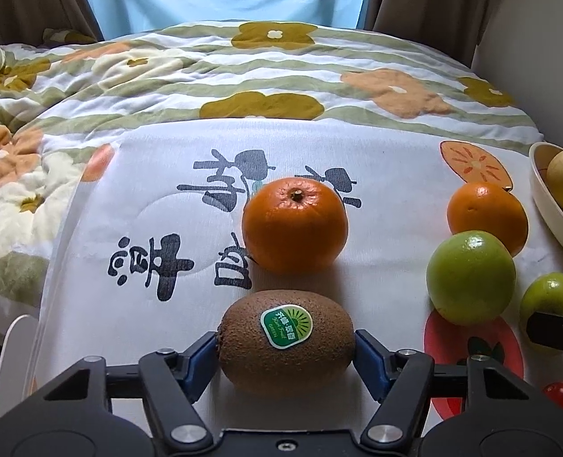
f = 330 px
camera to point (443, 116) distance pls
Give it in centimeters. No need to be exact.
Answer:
It's roughly 73cm from the lens.
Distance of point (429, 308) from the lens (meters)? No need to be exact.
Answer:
0.18m or so.
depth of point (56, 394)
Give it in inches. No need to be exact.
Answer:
The camera is 3in from point (56, 394).
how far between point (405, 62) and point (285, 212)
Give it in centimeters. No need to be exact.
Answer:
Just about 100cm.
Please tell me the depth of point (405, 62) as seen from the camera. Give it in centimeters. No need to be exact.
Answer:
Around 92cm.
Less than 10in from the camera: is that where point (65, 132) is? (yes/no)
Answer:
No
